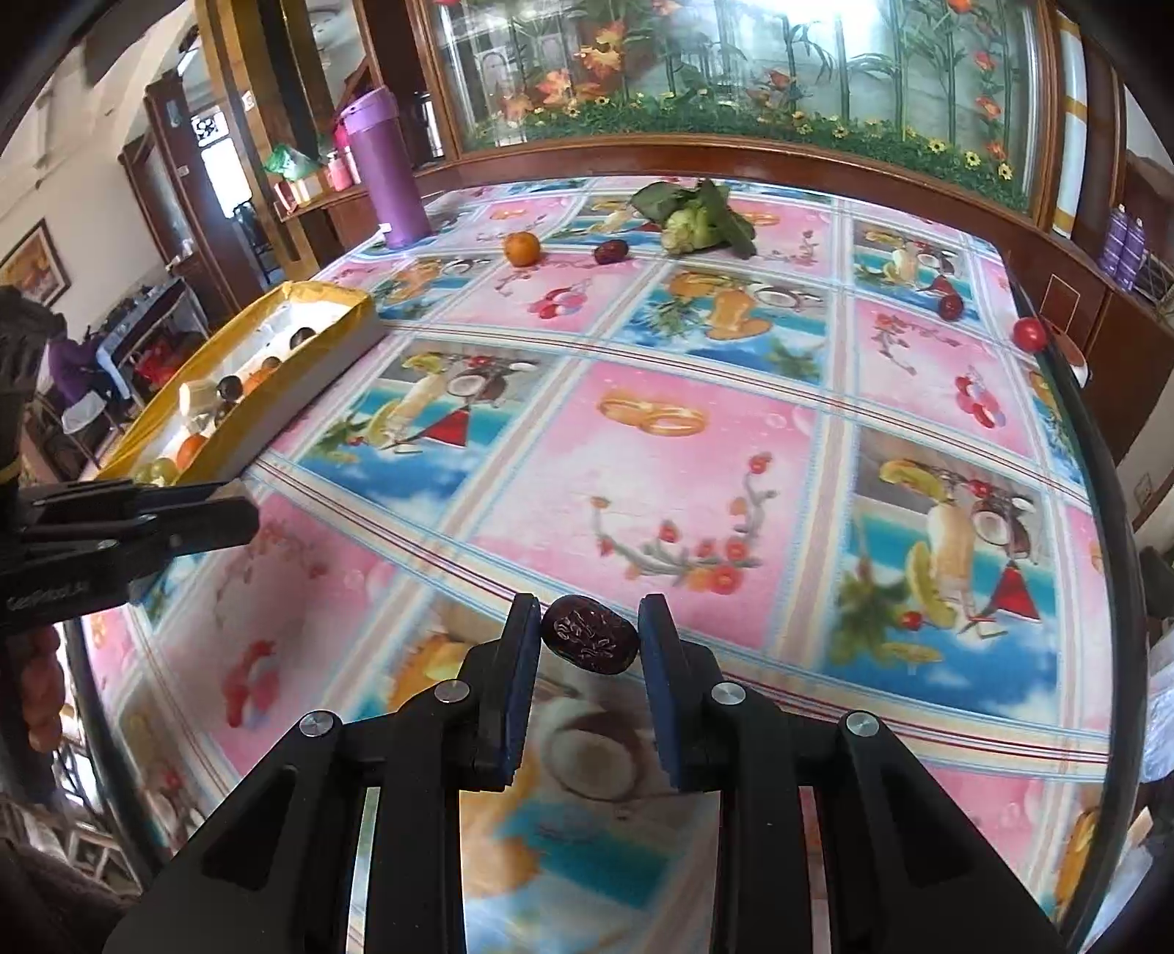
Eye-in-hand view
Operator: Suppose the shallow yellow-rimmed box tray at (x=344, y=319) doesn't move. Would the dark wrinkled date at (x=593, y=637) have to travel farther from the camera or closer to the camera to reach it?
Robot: farther
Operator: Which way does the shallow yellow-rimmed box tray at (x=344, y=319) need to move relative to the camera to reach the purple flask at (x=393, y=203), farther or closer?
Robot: farther
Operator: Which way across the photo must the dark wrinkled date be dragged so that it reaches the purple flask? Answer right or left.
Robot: left
